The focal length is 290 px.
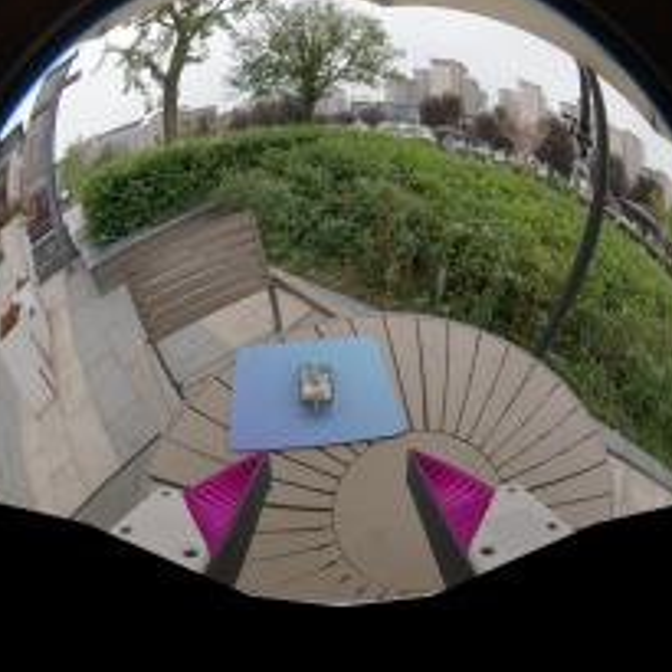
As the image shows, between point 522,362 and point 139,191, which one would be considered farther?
point 139,191

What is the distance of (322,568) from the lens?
0.833 ft

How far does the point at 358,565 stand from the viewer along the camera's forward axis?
10.08 inches

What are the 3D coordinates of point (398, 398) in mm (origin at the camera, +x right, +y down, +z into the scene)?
(100, 99, 446)

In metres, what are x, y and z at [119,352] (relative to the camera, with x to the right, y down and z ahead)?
(-1.455, 0.094, 1.511)

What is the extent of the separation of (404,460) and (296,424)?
165 mm

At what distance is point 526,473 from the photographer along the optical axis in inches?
12.96

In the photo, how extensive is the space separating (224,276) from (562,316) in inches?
44.35

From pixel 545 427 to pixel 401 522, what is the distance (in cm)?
31.3

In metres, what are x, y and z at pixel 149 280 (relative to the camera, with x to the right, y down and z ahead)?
(-0.561, -0.172, 0.716)

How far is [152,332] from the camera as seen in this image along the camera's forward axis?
2.478 ft

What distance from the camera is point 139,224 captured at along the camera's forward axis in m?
2.302

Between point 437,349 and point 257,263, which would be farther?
point 257,263

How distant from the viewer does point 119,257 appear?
2.002 meters

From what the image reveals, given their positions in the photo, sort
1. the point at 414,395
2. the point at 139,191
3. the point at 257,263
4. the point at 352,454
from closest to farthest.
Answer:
1. the point at 352,454
2. the point at 414,395
3. the point at 257,263
4. the point at 139,191

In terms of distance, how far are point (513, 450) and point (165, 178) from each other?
338.3 centimetres

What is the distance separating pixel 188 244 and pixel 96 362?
4.671 ft

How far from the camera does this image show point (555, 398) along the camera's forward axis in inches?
17.02

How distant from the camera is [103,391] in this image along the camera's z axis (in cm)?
126.6

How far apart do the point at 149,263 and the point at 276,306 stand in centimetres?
49.6

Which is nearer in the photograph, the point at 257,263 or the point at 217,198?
the point at 257,263

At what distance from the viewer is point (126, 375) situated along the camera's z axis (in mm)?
1375

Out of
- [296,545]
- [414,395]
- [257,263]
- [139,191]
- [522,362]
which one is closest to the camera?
[296,545]
